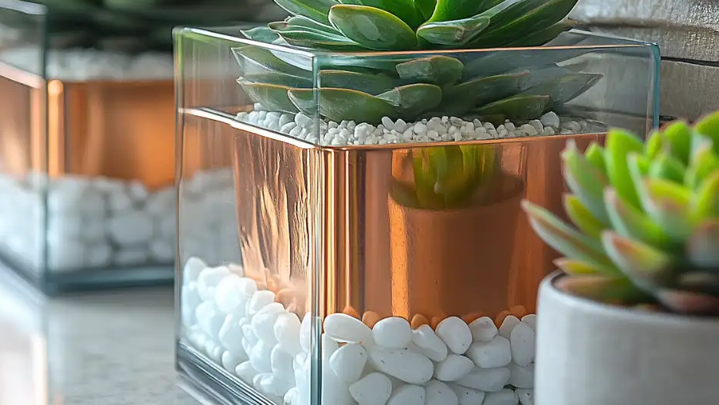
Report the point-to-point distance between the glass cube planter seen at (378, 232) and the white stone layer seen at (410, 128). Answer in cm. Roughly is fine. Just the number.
4
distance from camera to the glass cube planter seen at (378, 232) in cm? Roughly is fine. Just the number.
77
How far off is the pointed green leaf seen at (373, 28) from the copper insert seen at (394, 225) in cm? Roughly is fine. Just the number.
7
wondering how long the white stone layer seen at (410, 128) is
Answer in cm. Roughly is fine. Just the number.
12
